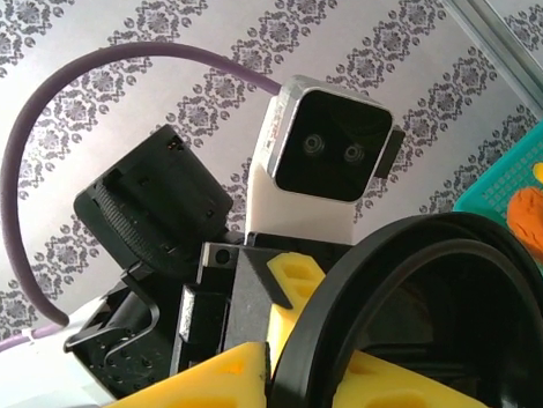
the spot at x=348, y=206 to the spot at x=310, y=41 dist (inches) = 22.4
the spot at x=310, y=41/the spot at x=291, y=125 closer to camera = spot at x=291, y=125
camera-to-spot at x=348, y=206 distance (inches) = 7.6
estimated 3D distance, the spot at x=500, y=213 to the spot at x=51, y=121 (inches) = 26.8
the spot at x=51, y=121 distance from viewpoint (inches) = 27.1
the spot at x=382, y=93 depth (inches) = 28.5
